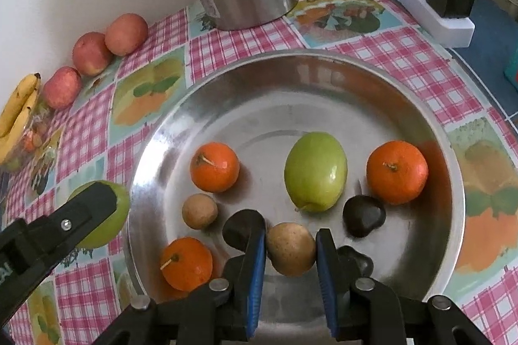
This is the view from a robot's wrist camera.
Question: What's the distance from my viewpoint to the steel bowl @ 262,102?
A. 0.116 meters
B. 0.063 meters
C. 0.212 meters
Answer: C

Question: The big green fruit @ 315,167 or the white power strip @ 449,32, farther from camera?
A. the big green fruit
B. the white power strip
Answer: B

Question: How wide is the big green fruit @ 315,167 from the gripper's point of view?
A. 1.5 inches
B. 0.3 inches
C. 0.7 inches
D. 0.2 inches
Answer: A

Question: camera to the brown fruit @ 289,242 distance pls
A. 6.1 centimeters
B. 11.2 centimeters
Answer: B

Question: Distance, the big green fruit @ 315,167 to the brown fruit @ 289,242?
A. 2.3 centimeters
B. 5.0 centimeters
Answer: B

